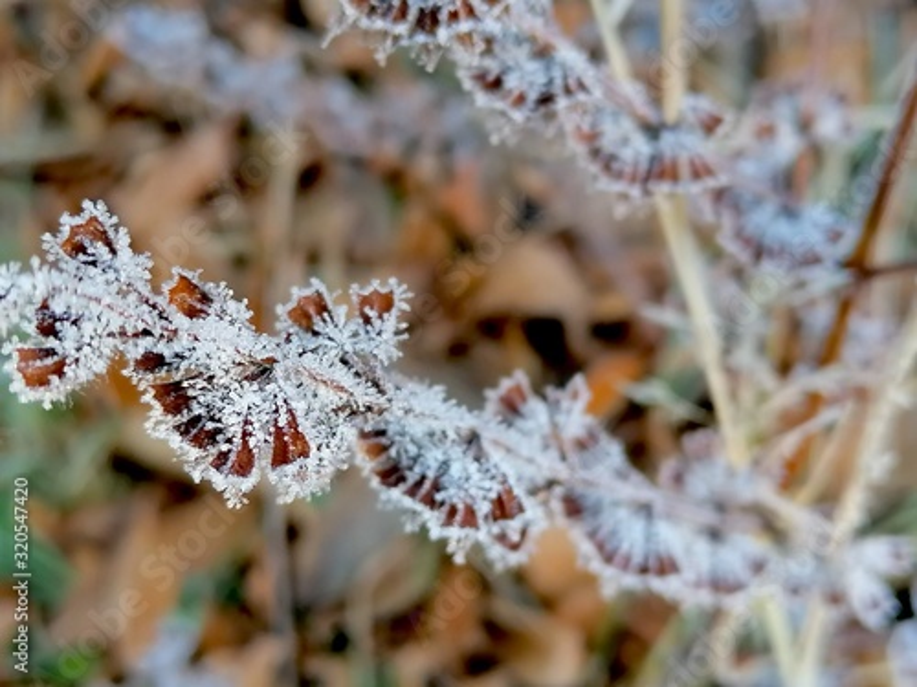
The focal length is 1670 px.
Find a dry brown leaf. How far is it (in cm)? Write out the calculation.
Position in the image: (613, 381)
Opposite edges: (591, 413), (631, 352)
Size in the image = √((631 − 591)² + (413 − 352)²) = 73 px
Actual size ≈ 1.2 cm
Distance from the camera = focal length × actual size ÷ size in the image = 1670 × 1.2 ÷ 73 = 27.5 cm
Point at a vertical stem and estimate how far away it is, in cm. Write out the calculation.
Position in the image: (701, 319)
Opposite edges: (668, 196), (741, 466)
Size in the image = √((741 − 668)² + (466 − 196)²) = 280 px
Actual size ≈ 3.3 cm
Distance from the camera = focal length × actual size ÷ size in the image = 1670 × 3.3 ÷ 280 = 19.7 cm
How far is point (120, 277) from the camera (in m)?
0.129
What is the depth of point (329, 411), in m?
0.134
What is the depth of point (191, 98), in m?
0.296
